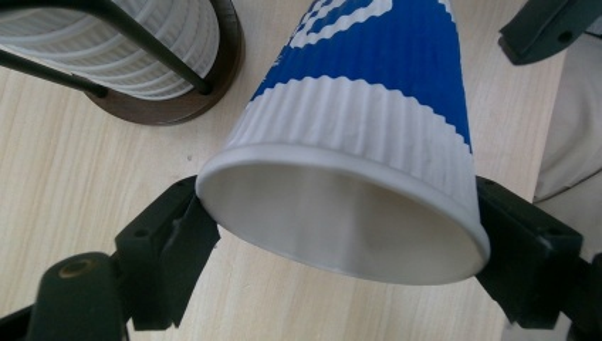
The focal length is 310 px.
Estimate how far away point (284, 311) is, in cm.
20.4
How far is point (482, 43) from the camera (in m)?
0.21
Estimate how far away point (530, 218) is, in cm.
6.0
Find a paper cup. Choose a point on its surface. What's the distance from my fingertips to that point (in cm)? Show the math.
Where the fingertips would meet: pixel (327, 191), depth ≈ 11.4 cm
Paper cup: pixel (308, 149), depth ≈ 4.9 cm
Ahead = object depth - fingertip depth = 4.9 - 11.4 = -6.5 cm
Right of the fingertips ≈ -0.8 cm
Down from the fingertips ≈ -1.1 cm
Distance = sqrt(ahead^2 + right^2 + down^2) = sqrt((-6.5)^2 + (-0.8)^2 + (-1.1)^2) = 6.6 cm
